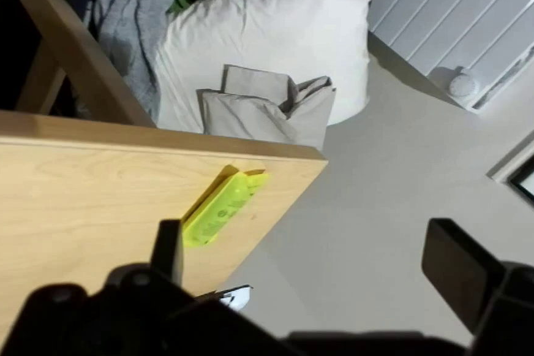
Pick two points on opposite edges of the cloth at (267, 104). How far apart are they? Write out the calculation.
Actual span ~ 31.5 cm
Endpoints: (200, 96), (329, 113)
Span in pixels = sqrt((329 - 200)**2 + (113 - 96)**2) = 130 px
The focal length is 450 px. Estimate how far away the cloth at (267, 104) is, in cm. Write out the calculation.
Depth = focal length * actual span / span in pixels = 450 * 31.5 / 130 = 109.0 cm
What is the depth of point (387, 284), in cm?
148.1
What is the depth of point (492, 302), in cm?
9.9
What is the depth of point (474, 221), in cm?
130.9
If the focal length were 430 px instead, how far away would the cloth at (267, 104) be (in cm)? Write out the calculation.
Depth = focal length * actual span / span in pixels = 430 * 31.5 / 130 = 104.2 cm
